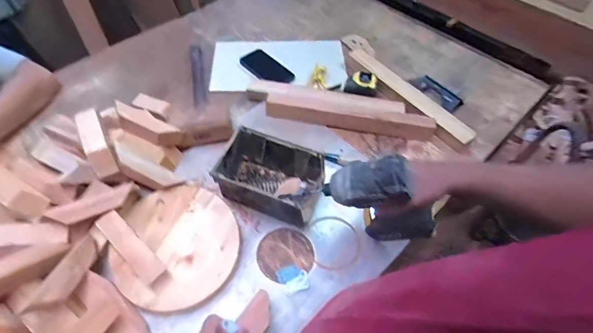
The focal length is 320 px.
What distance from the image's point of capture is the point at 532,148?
5.546 ft

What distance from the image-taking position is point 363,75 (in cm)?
85.7

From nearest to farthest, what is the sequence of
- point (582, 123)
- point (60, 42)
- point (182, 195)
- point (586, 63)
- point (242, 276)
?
point (242, 276) < point (182, 195) < point (586, 63) < point (60, 42) < point (582, 123)

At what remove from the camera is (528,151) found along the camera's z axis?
1.694 m

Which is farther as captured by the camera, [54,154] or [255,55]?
[255,55]

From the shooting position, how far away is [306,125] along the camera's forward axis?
0.810 m

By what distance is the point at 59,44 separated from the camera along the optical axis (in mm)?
1579

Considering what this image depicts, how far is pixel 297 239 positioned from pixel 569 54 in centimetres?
97.8

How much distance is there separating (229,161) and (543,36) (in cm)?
93.5

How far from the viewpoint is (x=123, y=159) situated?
0.597m

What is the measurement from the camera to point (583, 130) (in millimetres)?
1753

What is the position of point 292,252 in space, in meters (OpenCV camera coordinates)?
(-0.009, 0.171, 0.634)

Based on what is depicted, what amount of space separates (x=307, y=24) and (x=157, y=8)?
4.169 feet

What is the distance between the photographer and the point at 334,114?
0.780 m

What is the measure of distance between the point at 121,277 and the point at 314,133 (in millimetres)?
523

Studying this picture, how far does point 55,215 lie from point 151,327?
0.263m

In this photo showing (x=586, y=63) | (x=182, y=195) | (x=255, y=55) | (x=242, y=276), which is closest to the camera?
(x=242, y=276)

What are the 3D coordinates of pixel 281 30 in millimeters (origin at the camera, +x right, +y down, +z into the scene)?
(-56, -483, 1153)

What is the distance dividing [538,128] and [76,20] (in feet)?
8.218

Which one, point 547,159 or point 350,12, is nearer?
point 350,12

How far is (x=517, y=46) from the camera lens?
1.032m

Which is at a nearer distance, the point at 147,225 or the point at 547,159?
the point at 147,225

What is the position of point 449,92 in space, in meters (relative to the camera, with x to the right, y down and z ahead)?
(0.381, -0.186, 0.845)
